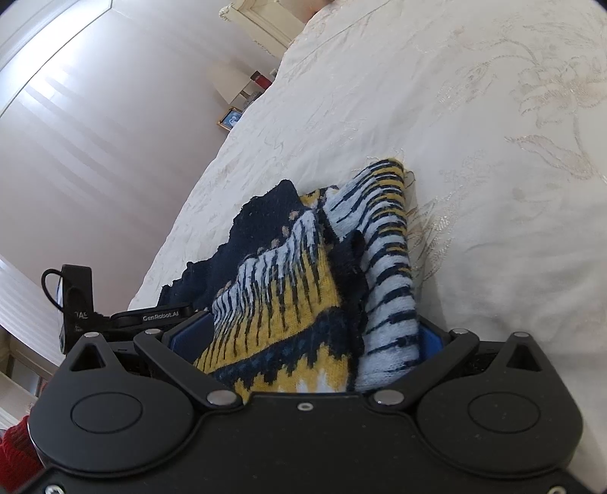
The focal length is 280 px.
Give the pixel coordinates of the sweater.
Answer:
(304,304)

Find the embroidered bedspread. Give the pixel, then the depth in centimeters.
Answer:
(474, 133), 13.8 centimeters

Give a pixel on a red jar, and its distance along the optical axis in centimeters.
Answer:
(261,79), 120.9 centimeters

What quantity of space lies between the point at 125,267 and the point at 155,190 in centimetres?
42.6

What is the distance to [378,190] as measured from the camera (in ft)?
0.506

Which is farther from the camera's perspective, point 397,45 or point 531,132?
point 397,45

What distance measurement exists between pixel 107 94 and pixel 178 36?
519 millimetres

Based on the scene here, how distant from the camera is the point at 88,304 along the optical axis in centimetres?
17.7

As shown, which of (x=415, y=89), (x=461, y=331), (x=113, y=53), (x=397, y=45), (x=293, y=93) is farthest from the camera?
(x=113, y=53)

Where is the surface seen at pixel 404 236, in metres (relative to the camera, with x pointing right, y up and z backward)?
(0.046, 0.009, -0.132)

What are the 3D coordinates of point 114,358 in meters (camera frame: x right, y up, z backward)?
(-0.059, -0.031, -0.066)

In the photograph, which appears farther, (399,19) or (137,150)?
(137,150)

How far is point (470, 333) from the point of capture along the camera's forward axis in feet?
0.283

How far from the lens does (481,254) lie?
0.110 metres

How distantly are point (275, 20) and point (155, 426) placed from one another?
4.422ft

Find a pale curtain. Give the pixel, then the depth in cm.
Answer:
[95, 152], 108.0 cm

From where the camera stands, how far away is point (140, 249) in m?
1.266

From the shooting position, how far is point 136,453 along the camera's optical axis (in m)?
0.035

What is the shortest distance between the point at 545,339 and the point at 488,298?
0.105ft

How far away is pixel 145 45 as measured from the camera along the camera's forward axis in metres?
1.085

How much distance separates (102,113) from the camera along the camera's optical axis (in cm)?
105.9
